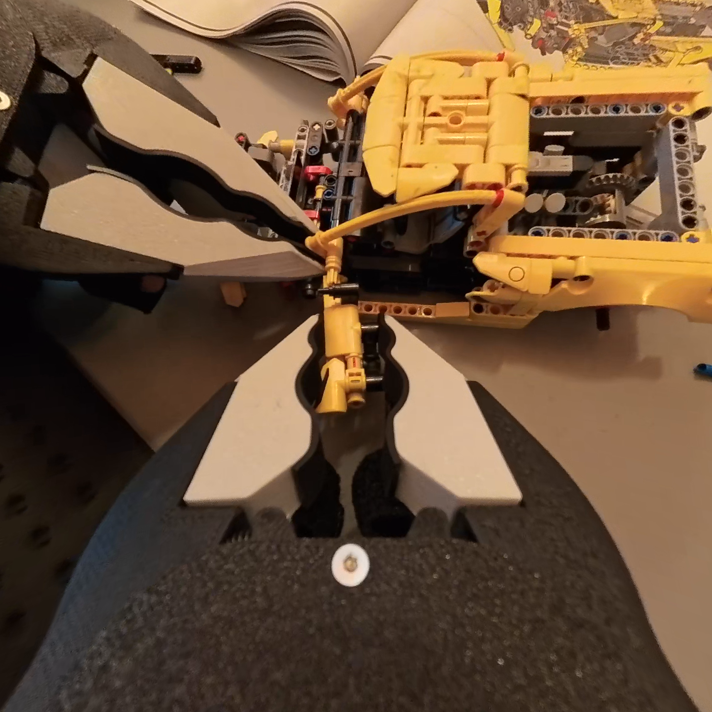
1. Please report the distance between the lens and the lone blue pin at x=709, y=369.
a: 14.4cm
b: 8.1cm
a
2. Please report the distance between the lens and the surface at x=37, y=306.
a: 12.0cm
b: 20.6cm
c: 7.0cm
b
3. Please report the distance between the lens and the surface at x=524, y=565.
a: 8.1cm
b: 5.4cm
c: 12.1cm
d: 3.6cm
b
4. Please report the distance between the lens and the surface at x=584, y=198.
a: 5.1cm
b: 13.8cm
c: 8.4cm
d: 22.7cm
b
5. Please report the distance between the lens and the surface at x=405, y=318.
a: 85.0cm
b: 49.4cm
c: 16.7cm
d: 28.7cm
c
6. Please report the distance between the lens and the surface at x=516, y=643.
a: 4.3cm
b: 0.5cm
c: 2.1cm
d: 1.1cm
a
